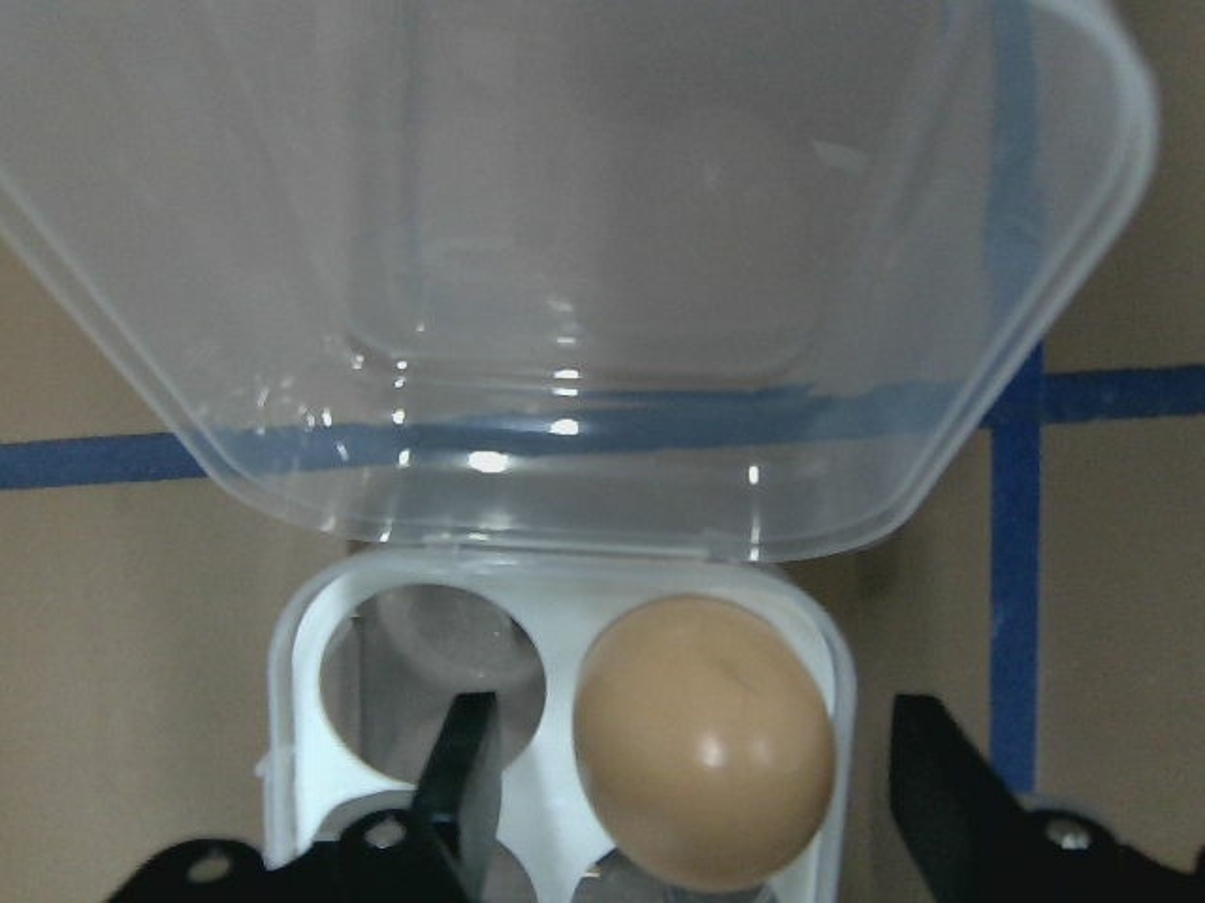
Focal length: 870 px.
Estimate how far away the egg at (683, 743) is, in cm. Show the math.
Physical size ~ 4.1 cm
Endpoints: (575, 743), (835, 743)
Size in pixels = 835 - 575 = 260 px
Depth = focal length * physical size / size in pixels = 870 * 4.1 / 260 = 13.7 cm
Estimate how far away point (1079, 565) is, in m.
0.180
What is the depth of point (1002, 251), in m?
0.169
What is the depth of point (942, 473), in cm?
17.7
